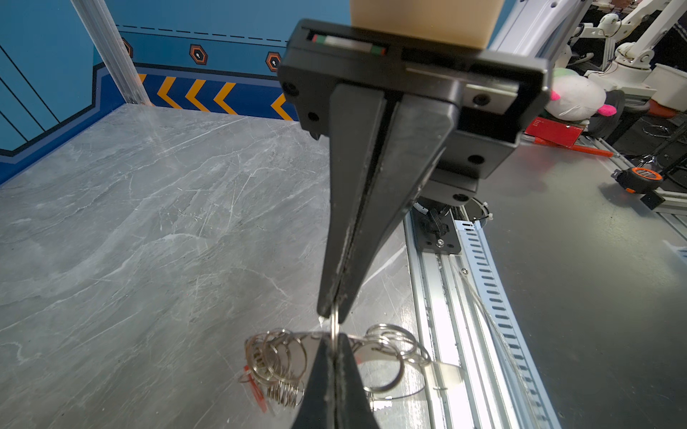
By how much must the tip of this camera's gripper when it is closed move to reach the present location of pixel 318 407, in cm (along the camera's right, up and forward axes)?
(-0.3, 0.4, -3.3)

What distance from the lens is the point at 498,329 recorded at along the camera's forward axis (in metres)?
0.308

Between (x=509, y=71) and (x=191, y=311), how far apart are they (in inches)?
14.25

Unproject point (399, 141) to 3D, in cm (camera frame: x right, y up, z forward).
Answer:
(2.2, 2.2, 8.3)

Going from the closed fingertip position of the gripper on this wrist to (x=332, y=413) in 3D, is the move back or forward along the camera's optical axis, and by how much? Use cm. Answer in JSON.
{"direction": "back", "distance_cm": 3.2}

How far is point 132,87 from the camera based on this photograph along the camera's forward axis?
659 millimetres

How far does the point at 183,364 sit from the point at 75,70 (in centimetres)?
68.9

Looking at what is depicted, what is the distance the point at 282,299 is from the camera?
0.317 m

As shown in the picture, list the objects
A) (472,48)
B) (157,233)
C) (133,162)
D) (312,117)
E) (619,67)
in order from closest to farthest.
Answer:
1. (472,48)
2. (312,117)
3. (157,233)
4. (133,162)
5. (619,67)

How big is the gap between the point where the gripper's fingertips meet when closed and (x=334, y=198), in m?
0.055

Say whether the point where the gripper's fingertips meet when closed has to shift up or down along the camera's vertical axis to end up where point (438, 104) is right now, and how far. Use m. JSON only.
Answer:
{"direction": "up", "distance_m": 0.085}

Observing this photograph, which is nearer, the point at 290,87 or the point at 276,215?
the point at 290,87

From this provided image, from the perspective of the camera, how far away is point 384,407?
0.249 meters

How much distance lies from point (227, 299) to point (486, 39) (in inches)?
13.42

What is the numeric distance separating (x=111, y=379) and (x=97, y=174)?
1.216 feet

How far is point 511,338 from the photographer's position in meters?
0.302

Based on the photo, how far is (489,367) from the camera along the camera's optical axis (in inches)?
11.04

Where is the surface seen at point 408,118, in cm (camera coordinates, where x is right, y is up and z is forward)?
(2.5, 2.9, 8.3)

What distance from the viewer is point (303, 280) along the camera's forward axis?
13.22 inches

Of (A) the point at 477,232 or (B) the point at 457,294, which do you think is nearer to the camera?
(B) the point at 457,294

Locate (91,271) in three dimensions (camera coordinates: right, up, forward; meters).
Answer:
(-0.329, -0.079, 0.326)

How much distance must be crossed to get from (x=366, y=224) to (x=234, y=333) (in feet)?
0.903

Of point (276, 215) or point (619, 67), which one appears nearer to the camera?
point (276, 215)

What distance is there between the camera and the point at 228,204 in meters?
0.421

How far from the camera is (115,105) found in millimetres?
650

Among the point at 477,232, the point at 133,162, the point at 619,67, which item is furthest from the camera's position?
the point at 619,67

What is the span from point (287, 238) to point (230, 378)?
0.180 meters
